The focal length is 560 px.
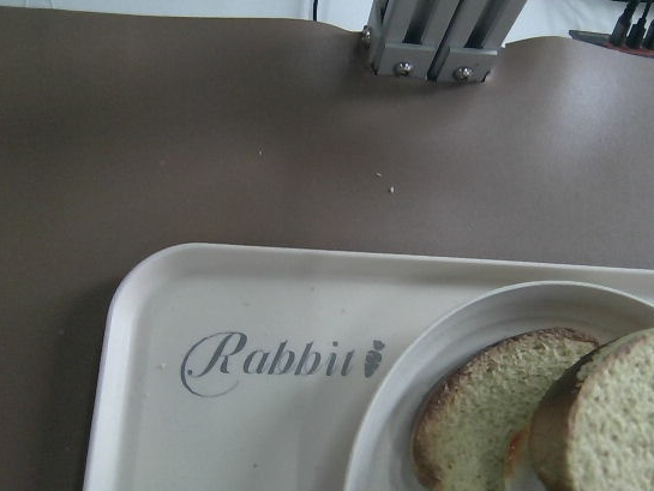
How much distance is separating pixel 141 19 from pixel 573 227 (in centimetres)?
25.2

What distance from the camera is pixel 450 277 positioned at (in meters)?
0.265

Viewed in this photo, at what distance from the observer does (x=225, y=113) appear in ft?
0.938

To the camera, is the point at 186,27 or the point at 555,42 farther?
the point at 555,42

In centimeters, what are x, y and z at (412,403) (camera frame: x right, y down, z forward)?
(3.7, 6.9, 24.1)

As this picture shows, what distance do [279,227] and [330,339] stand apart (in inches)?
2.32

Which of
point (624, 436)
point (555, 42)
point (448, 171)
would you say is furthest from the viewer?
point (555, 42)

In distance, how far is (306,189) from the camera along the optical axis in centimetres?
27.6

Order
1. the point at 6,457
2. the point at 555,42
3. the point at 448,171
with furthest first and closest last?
the point at 555,42 > the point at 448,171 > the point at 6,457

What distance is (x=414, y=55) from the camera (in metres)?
0.287

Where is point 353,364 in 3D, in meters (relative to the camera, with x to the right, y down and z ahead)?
(0.012, 0.053, 0.245)

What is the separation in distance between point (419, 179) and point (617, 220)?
0.110 meters

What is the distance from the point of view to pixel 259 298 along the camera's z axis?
0.251 meters

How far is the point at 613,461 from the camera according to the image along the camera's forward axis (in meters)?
0.184

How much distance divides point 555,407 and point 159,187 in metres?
0.195

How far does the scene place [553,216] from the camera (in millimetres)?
290

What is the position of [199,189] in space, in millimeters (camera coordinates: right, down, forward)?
(-60, -27, 269)

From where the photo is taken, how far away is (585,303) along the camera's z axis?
0.834 feet

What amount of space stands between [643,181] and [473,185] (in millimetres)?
101

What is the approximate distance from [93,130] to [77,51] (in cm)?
4.8

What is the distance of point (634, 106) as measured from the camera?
0.326m

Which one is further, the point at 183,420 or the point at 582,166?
the point at 582,166
